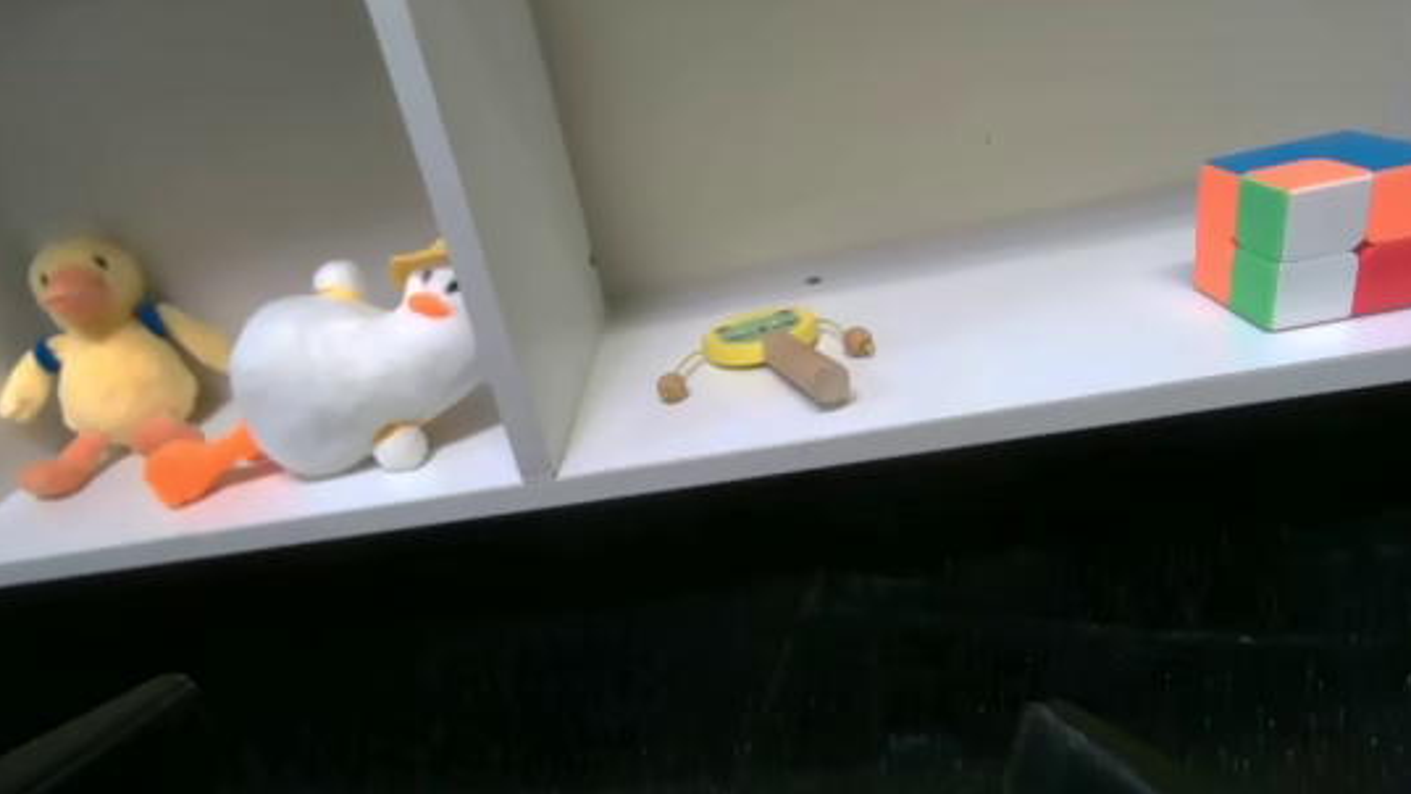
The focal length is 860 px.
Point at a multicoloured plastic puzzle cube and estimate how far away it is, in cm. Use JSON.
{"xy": [1328, 206], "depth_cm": 27.5}
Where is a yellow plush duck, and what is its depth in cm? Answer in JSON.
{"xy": [114, 361], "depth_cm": 43.2}
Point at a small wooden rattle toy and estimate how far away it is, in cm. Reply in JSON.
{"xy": [768, 337], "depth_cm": 36.5}
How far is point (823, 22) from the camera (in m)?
0.416
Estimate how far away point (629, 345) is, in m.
0.426
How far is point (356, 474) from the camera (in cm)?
36.5
